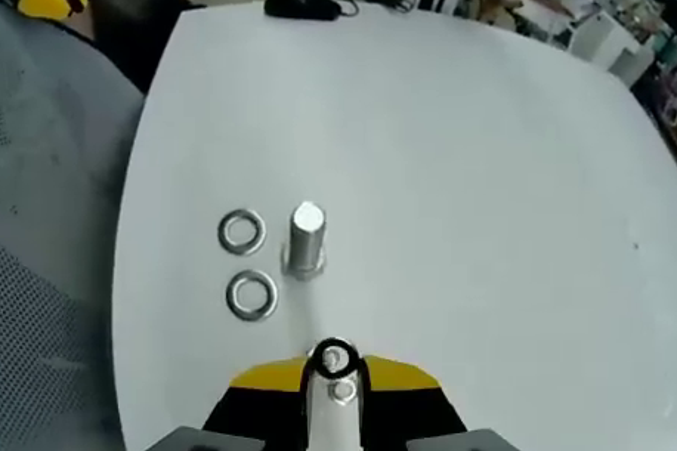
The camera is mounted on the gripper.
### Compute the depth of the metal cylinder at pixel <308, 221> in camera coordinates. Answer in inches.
Around 6.4in.

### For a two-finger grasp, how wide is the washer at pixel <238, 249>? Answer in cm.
Around 3.6cm.

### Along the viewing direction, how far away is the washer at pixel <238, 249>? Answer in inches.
Around 8.8in.

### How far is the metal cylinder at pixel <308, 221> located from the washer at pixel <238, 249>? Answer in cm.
Around 8.2cm.

